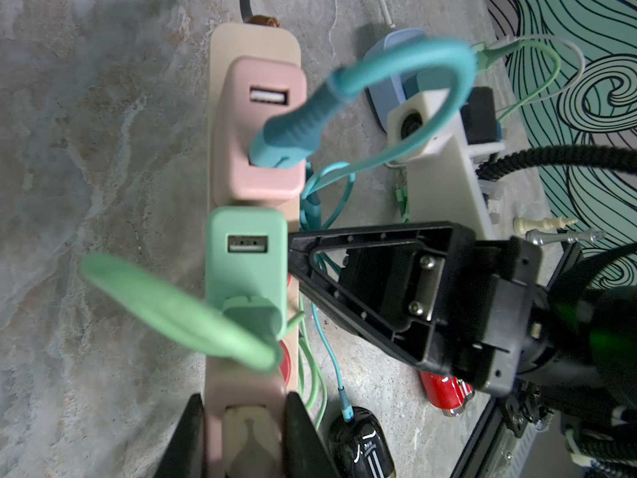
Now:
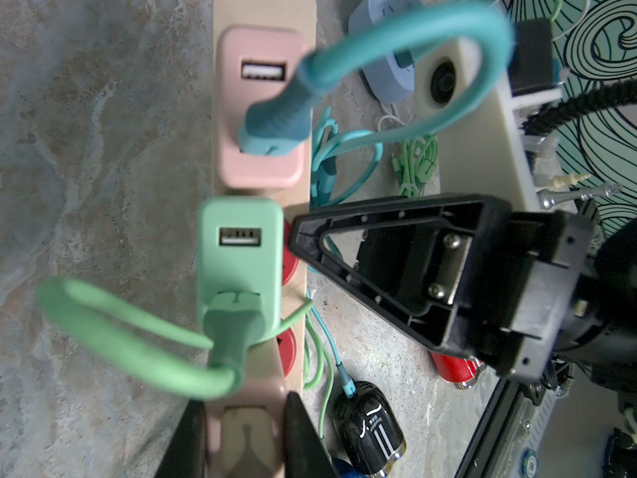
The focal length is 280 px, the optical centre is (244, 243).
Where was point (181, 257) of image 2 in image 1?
[194, 267]
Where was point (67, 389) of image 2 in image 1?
[76, 388]
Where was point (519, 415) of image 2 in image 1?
[501, 445]
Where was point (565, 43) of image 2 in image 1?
[558, 97]
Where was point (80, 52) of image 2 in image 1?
[116, 66]
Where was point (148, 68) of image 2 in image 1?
[177, 86]
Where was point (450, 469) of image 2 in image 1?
out of view
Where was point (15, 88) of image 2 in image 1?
[53, 95]
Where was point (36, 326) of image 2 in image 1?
[52, 324]
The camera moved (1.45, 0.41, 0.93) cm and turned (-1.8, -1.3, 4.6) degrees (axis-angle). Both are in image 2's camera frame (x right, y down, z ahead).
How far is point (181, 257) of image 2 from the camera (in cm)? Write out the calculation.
Match in image 1: (194, 267)
Lens distortion: small
Without the rotation = (194, 267) rotated by (1.8, 1.3, -4.6) degrees = (202, 262)
Disparity in x = 202 - 181 = 21 px
Pixels from centre = 202 - 244 = -42 px
Depth = (focal length * move right - pixels from centre * move ahead) / disparity = (280 * 1.45 - (-42) * 0.93) / 21 = (406 - (-39.06)) / 21 = 445.06 / 21 = 21.2 cm
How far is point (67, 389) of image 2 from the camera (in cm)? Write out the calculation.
Match in image 1: (76, 388)
Lens distortion: small, but non-square pixels can throw off triangulation
Depth by eye: about 17.6 cm
